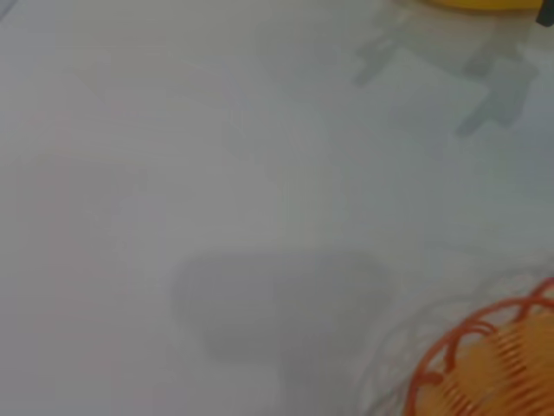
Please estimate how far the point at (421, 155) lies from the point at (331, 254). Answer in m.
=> About 0.084 m.
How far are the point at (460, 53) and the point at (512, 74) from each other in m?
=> About 0.037 m.
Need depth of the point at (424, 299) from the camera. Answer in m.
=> About 0.263 m.
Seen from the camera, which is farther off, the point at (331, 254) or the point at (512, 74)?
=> The point at (512, 74).
